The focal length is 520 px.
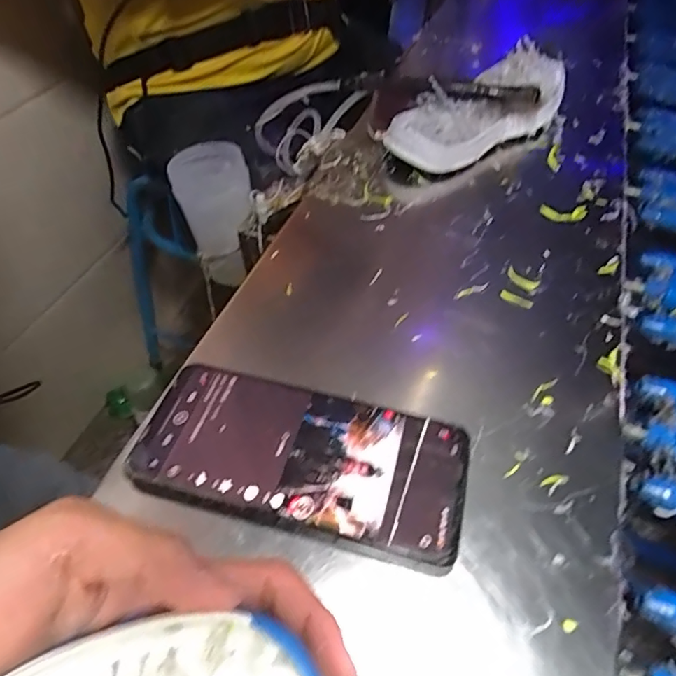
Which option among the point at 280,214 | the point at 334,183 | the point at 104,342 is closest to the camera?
the point at 334,183

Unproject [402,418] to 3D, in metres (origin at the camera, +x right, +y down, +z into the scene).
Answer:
(0.033, 0.041, 0.268)

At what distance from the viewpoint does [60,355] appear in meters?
1.075

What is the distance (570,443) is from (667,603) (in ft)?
0.291

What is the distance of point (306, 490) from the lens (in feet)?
0.797

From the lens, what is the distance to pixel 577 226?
0.398 m

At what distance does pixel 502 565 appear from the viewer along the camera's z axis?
0.233 metres

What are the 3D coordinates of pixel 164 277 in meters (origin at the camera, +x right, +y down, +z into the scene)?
(-0.397, -0.138, 1.190)

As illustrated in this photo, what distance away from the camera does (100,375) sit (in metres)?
1.086

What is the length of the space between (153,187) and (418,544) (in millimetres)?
798

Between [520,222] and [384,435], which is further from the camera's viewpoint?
[520,222]

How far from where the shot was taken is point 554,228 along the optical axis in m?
0.401

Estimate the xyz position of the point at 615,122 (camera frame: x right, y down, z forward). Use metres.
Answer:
(0.274, -0.213, 0.515)

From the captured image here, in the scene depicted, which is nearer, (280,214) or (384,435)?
(384,435)

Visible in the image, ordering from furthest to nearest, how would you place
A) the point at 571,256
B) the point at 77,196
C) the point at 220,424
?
the point at 77,196 → the point at 571,256 → the point at 220,424

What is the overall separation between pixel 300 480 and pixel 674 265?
1.191 ft

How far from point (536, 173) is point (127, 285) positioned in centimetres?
89.6

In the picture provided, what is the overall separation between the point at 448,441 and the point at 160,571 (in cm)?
14.9

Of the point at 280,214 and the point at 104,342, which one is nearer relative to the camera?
the point at 280,214

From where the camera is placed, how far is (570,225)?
39.9cm

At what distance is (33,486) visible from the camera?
373mm

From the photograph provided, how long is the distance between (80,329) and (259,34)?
720 millimetres

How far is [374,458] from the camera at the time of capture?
253mm
